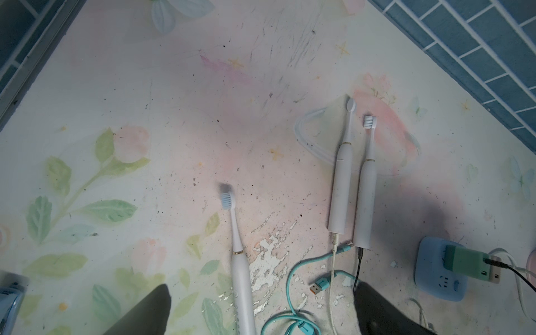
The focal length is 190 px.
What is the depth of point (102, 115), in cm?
22.8
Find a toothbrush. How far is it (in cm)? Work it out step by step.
Pixel: (367, 178)
Endpoints: (361, 252), (373, 116)
Size in pixels = sqrt((373 - 361)**2 + (252 - 116)**2) = 137 px
Actual size ~ 21.9 cm
Distance = focal length * actual size / size in pixels = 190 * 21.9 / 137 = 30.4 cm
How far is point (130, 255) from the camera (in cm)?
22.7
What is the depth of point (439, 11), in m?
0.344
